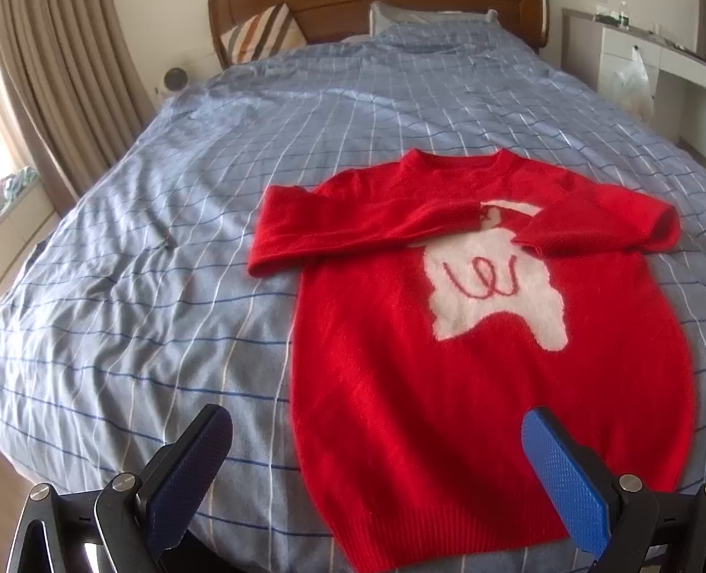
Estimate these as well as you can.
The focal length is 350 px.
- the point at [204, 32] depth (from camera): 1.52 m
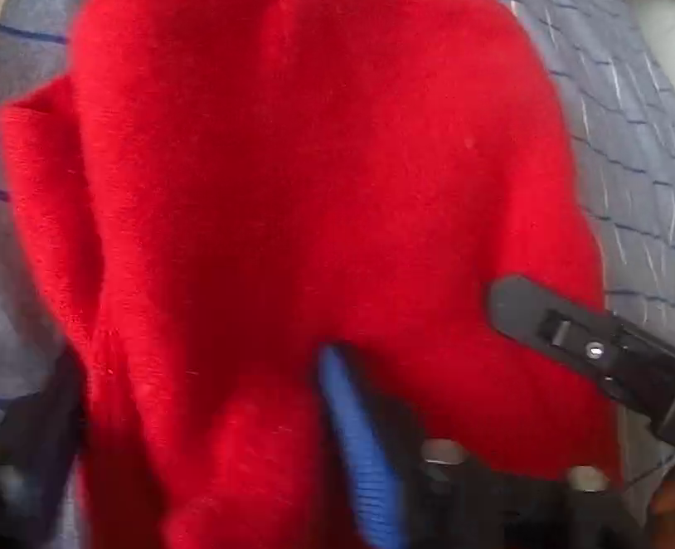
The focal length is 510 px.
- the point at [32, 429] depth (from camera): 0.07 m
